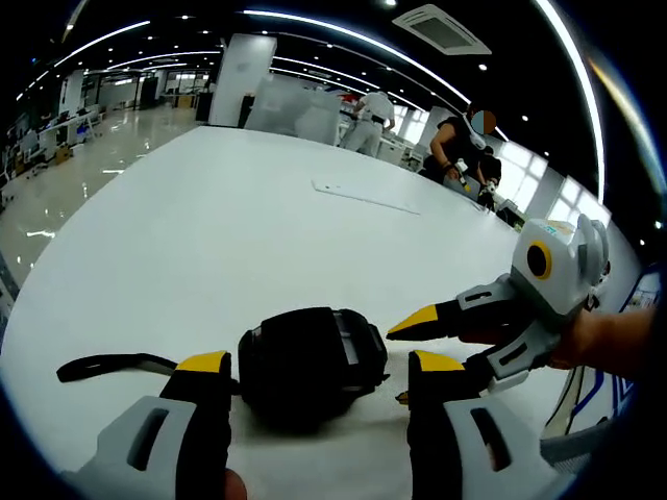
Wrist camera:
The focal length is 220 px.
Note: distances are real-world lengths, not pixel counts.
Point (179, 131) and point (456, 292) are 4.594 meters apart.
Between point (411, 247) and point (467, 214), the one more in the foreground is point (411, 247).
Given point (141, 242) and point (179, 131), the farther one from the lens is point (179, 131).
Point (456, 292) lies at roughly 0.319 meters from the camera.
